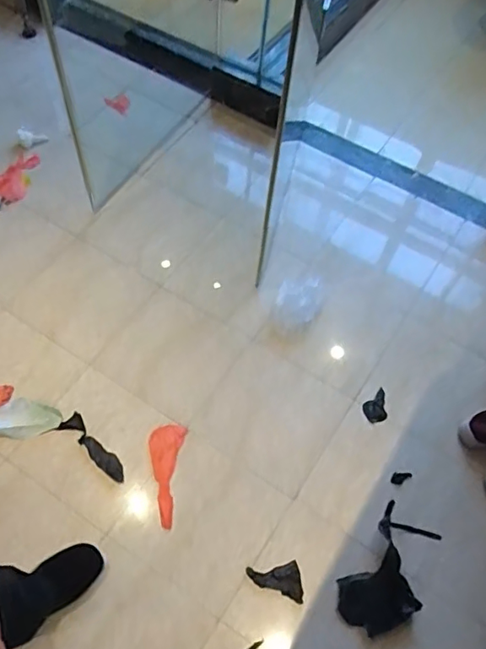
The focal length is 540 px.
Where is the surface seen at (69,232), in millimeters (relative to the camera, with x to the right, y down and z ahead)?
(-473, -249, 1472)

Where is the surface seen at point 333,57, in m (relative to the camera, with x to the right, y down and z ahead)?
(0.262, -0.777, 1.670)

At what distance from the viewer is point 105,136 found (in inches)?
62.67

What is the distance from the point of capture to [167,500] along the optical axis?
115.7 cm

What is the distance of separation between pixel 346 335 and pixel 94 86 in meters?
1.017

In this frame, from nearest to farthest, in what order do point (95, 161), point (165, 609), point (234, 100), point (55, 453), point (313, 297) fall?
point (165, 609) → point (55, 453) → point (313, 297) → point (95, 161) → point (234, 100)

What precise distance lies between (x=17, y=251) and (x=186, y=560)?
91.1 cm

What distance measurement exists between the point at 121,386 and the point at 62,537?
0.369 m

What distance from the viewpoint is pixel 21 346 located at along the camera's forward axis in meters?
1.304

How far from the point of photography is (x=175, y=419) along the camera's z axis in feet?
4.080

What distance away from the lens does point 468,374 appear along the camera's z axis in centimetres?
128.8

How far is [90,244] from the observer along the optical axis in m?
1.467

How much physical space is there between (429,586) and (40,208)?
4.360ft

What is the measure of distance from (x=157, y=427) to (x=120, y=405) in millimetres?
108

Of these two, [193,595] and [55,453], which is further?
[55,453]

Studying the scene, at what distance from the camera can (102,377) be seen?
4.261 feet

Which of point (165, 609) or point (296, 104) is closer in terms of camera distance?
point (165, 609)

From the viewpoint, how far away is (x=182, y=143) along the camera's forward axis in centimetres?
161.8

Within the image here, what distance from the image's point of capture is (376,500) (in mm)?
1158

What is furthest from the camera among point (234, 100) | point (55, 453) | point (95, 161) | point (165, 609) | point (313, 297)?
point (234, 100)

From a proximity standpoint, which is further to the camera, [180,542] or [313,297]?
[313,297]

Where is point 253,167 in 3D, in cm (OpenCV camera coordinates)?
(3.0, -47.5, 169.7)

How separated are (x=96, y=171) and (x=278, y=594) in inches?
46.81
